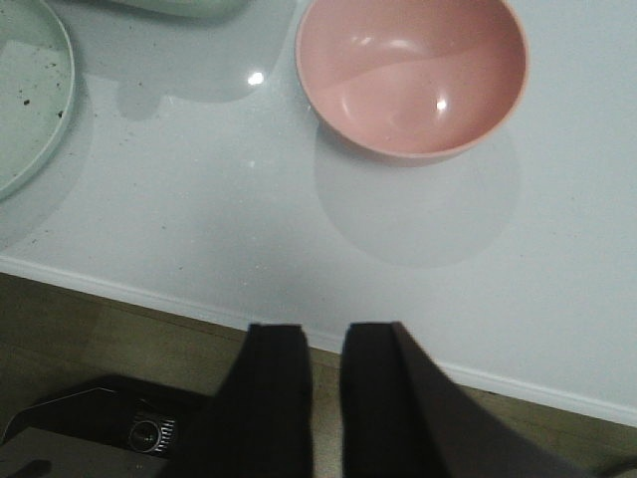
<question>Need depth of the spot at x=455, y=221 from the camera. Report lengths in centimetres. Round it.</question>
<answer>Maybe 32 centimetres.</answer>
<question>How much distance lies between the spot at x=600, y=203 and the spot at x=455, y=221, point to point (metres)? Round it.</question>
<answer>Roughly 0.10 metres in a straight line.</answer>
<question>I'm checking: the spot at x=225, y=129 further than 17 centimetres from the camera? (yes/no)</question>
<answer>yes</answer>
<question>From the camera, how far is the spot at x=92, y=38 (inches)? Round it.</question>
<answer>Close to 14 inches.</answer>
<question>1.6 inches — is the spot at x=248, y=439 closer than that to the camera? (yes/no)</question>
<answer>no</answer>
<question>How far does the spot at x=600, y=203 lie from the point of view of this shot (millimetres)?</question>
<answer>321 millimetres or so.</answer>
